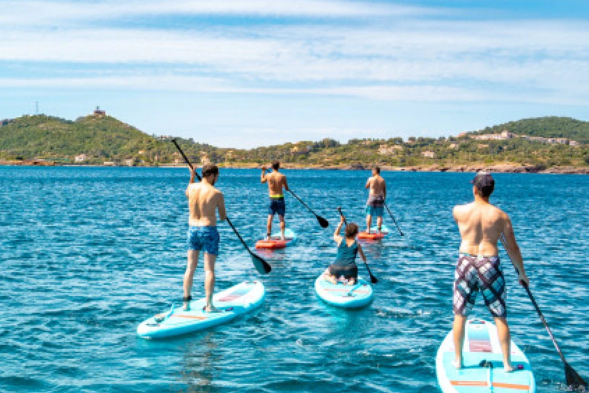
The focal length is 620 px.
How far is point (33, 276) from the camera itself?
19.5 meters

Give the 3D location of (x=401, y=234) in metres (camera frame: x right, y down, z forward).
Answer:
(5.55, 2.00, 31.85)

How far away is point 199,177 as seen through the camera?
14334 mm

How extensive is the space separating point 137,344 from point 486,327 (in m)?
6.87

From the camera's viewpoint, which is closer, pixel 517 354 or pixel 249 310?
pixel 517 354

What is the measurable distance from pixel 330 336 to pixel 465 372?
388cm

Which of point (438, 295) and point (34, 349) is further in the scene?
point (438, 295)

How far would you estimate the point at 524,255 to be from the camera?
1015 inches

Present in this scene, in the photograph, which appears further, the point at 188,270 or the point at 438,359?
the point at 188,270

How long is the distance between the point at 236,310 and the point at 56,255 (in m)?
12.5

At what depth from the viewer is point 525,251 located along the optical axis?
27002mm

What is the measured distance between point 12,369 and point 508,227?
8.62 m

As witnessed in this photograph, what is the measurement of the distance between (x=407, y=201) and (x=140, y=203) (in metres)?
28.2

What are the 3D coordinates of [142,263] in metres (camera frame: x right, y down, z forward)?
(-5.39, 2.39, 22.17)

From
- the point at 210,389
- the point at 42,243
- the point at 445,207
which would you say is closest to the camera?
the point at 210,389

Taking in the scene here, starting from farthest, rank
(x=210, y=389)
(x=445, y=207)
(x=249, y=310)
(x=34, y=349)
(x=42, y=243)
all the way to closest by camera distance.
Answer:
(x=445, y=207) → (x=42, y=243) → (x=249, y=310) → (x=34, y=349) → (x=210, y=389)

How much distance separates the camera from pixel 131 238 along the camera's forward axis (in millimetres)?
30232

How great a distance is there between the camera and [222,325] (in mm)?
13598

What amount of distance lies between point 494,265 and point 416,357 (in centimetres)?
343

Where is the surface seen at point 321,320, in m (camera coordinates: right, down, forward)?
(0.63, 2.86, 14.12)

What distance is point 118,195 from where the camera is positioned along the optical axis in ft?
246

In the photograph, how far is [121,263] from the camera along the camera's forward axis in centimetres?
2209

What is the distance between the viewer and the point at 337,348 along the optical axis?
12.1m
